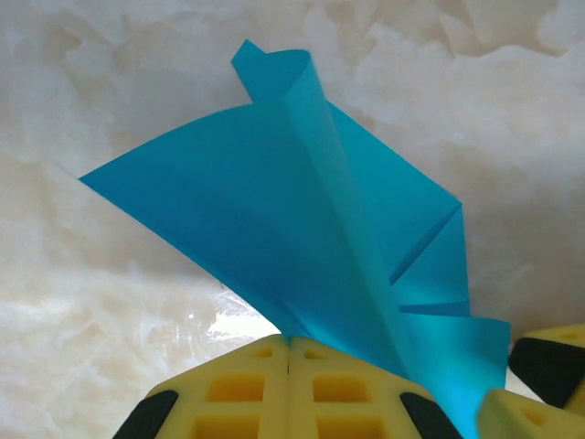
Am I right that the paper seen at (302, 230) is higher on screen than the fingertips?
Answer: Yes.
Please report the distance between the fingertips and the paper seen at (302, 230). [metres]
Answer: Approximately 0.042m.
